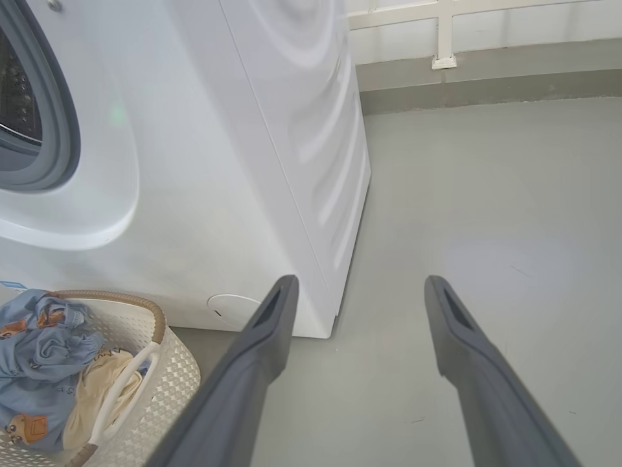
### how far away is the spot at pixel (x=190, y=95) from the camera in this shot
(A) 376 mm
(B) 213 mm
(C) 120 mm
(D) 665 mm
(B)

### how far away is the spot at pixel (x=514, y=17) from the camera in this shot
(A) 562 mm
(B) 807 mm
(B)

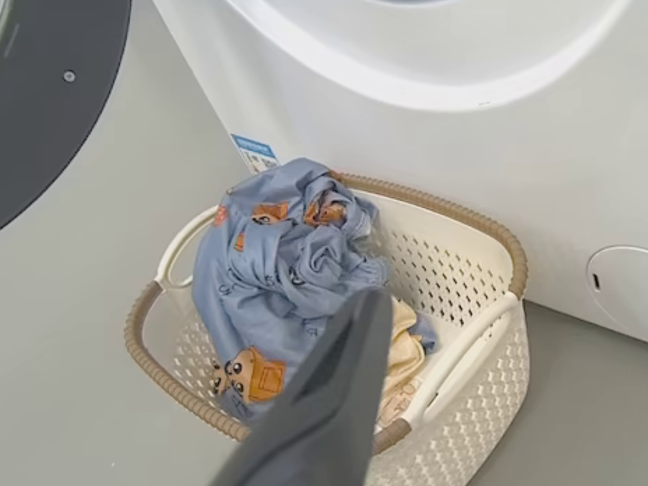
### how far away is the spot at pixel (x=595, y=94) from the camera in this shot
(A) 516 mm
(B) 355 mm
(B)

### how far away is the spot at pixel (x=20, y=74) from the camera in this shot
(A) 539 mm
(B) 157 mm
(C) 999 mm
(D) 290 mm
(A)

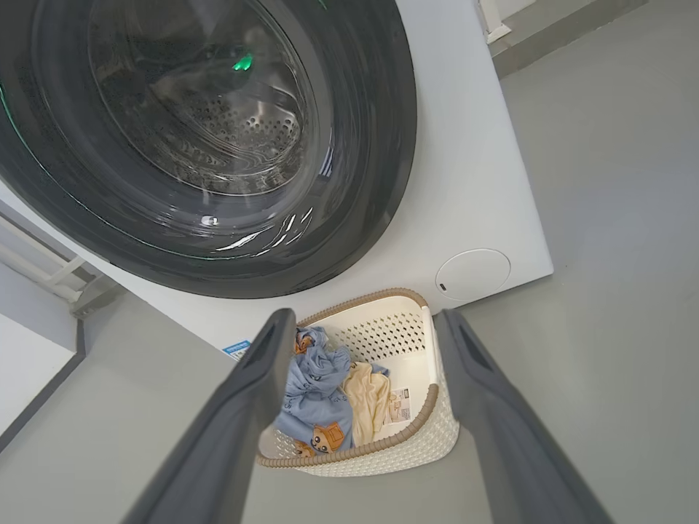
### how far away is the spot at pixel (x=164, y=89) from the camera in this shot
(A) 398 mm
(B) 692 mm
(A)

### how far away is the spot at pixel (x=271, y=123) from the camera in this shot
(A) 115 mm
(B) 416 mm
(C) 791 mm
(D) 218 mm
(B)

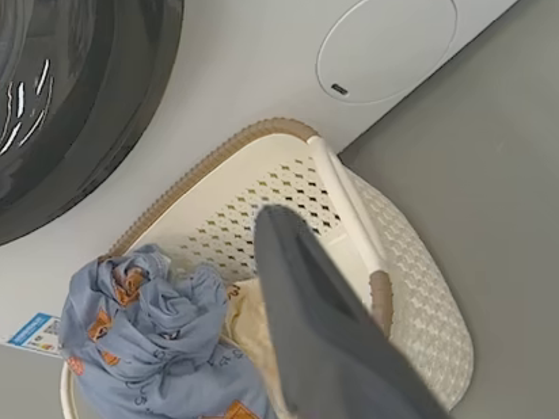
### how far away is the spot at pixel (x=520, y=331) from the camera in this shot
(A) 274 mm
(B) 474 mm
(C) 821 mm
(B)

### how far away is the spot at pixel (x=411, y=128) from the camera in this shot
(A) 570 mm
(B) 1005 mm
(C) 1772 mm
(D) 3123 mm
(A)

